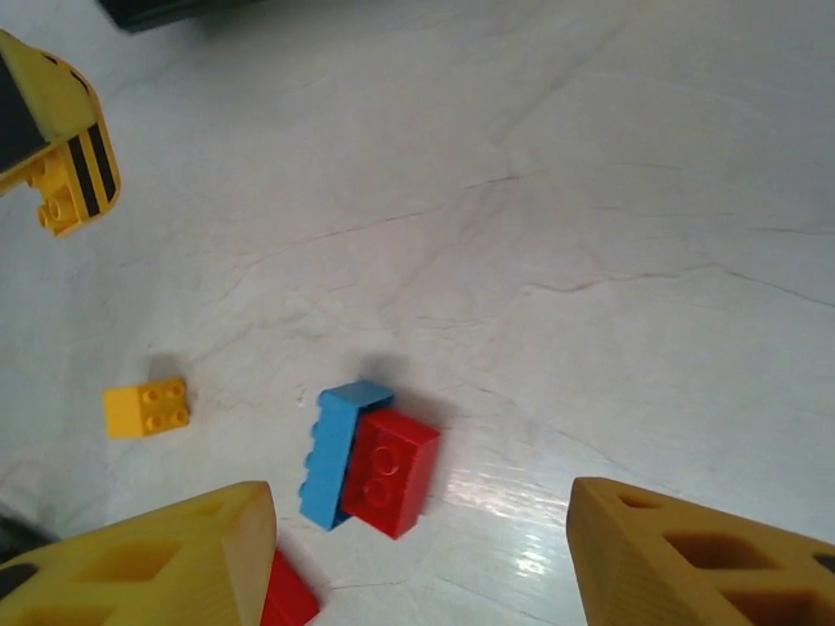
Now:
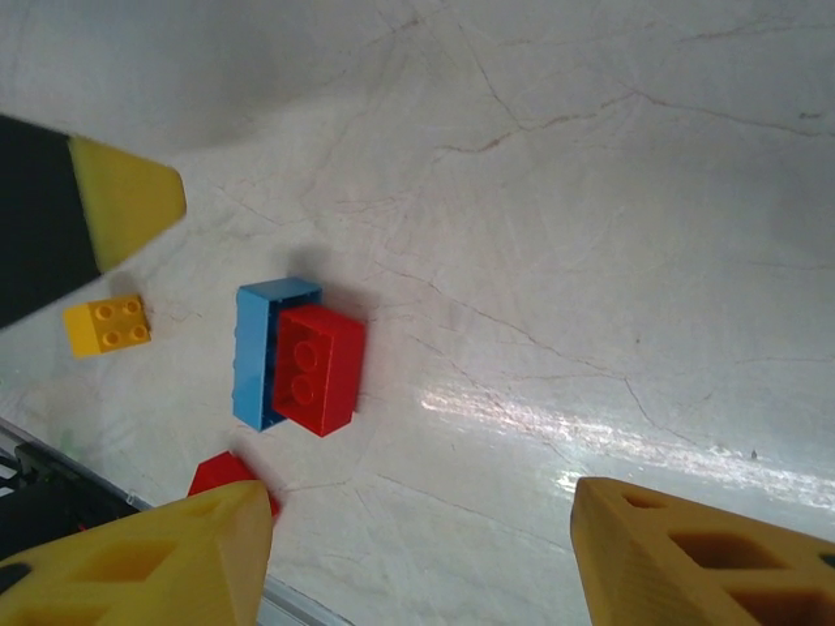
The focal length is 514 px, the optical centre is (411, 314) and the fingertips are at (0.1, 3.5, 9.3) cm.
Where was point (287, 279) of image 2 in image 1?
[360, 383]
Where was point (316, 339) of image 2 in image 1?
[399, 446]
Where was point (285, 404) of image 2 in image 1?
[354, 504]
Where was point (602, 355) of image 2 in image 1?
[677, 479]
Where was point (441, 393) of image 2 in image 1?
[514, 502]
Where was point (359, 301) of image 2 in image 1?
[434, 410]
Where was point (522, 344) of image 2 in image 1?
[599, 464]
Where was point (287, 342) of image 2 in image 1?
[365, 445]
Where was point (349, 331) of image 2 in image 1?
[429, 440]
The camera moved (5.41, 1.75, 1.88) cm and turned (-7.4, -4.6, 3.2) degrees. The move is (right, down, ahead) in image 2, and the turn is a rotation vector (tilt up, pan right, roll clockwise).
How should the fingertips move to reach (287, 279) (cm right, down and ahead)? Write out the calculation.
Match in image 1: (360, 383)
Lens distortion: small
Without the rotation = (360, 383) rotated by (7.4, 4.6, -3.2) degrees = (404, 318)
Parallax in x = 404 − 287 = 117 px
Pixels from centre = 404 − 411 = -7 px
Depth = (focal length × move right − pixels from centre × move ahead) ÷ parallax = (514 × 5.41 − (-7) × 1.88) ÷ 117 = (2780.74 − (-13.16)) ÷ 117 = 2793.9 ÷ 117 = 23.9 cm
Right of the camera = (x − centre x) × depth ÷ focal length = (287 − 411) × 23.9 ÷ 514 = -5.8 cm
Down from the camera = (y − centre y) × depth ÷ focal length = (279 − 314) × 23.9 ÷ 514 = -1.6 cm
Offset = (right, down, depth) − fingertips = (-5.8, -1.6, 23.9) − (0.1, 3.5, 9.3) = (-5.9, -5.1, 14.6) cm
Between the fingers? no
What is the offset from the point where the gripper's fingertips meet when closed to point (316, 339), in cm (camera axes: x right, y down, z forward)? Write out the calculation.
Match in image 1: (399, 446)
Lens distortion: small
Without the rotation = (399, 446) rotated by (7.4, 4.6, -3.2) degrees = (446, 377)
Parallax in x = 446 − 316 = 130 px
Pixels from centre = 446 − 411 = 35 px
Depth = (focal length × move right − pixels from centre × move ahead) ÷ parallax = (514 × 5.41 − 35 × 1.88) ÷ 130 = (2780.74 − 65.8) ÷ 130 = 2714.94 ÷ 130 = 20.9 cm
Right of the camera = (x − centre x) × depth ÷ focal length = (316 − 411) × 20.9 ÷ 514 = -3.9 cm
Down from the camera = (y − centre y) × depth ÷ focal length = (339 − 314) × 20.9 ÷ 514 = 1.0 cm
Offset = (right, down, depth) − fingertips = (-3.9, 1.0, 20.9) − (0.1, 3.5, 9.3) = (-4.0, -2.5, 11.6) cm
Between the fingers? no
